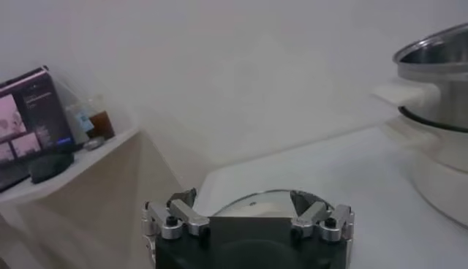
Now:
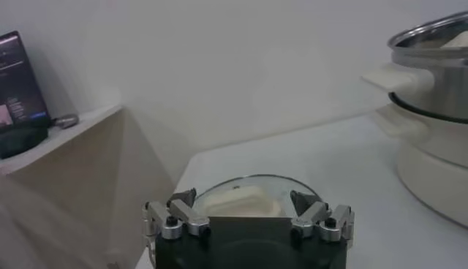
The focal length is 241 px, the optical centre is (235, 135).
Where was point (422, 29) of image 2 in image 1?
[425, 42]
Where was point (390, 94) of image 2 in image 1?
[400, 108]
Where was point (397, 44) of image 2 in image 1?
[402, 59]
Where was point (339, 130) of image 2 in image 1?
[352, 142]
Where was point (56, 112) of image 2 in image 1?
[80, 137]
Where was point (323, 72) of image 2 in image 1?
[332, 86]
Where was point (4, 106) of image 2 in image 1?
[33, 134]
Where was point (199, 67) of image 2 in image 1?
[211, 88]
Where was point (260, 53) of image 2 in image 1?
[270, 72]
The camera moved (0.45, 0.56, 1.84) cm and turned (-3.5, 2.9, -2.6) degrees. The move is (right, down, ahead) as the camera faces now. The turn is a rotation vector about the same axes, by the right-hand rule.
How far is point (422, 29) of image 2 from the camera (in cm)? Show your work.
In image 1: (425, 42)
Lens distortion: small
Without the rotation = (425, 42) rotated by (3.5, -2.9, 2.6) degrees = (414, 37)
Shift in x = 414 - 422 = -8 px, too small to triangulate
Depth by eye ~ 35.7 cm
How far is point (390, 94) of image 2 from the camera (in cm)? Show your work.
In image 1: (400, 108)
Lens distortion: small
Without the rotation = (400, 108) rotated by (3.5, -2.9, 2.6) degrees = (385, 101)
Shift in y = 101 - 94 = 7 px, too small to triangulate
Depth by eye ~ 33.2 cm
